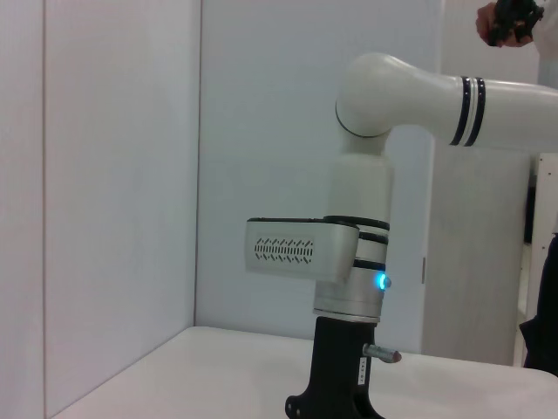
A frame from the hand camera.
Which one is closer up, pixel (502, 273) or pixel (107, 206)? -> pixel (107, 206)
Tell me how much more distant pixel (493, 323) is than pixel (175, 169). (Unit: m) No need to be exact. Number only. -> 0.96
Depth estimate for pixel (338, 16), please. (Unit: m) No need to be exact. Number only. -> 0.85
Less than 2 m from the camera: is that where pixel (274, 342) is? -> yes
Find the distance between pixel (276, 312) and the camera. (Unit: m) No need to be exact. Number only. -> 0.92
